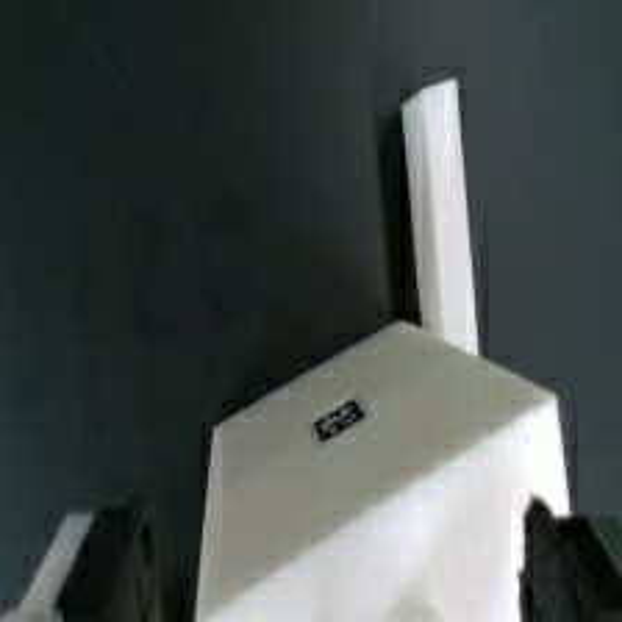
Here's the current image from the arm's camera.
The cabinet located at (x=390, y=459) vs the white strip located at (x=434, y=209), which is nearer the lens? The cabinet
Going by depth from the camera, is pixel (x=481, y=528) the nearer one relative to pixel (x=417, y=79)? Yes
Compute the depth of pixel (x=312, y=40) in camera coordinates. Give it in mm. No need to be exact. 257 mm
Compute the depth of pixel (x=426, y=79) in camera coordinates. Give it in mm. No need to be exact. 271 mm
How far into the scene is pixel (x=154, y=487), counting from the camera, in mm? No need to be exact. 252 mm
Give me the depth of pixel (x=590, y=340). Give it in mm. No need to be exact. 300 mm
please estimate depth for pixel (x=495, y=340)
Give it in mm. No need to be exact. 287 mm
